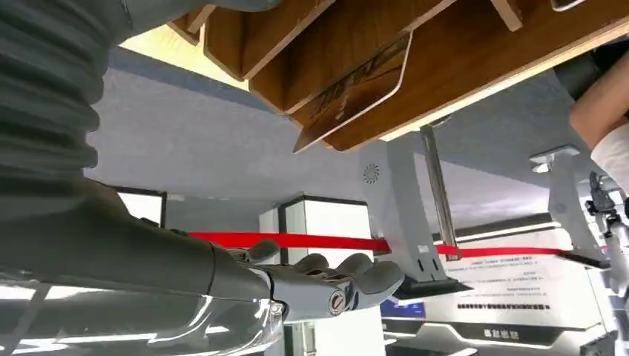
lens-to-spot at pixel (415, 288) distance: 1.14 meters.
d(the spot at pixel (586, 318), the spot at pixel (415, 288)): 6.65 meters.
distance from camera to the spot at pixel (586, 318): 5.63 meters.
front-most of the spot at pixel (495, 305), the spot at pixel (256, 146): The spot at pixel (256, 146).
true distance the spot at pixel (494, 264) to the spot at pixel (495, 305): 0.87 meters.
estimated depth of the spot at pixel (509, 316): 6.54 meters.
further back: the spot at pixel (494, 264) or the spot at pixel (549, 127): The spot at pixel (494, 264).
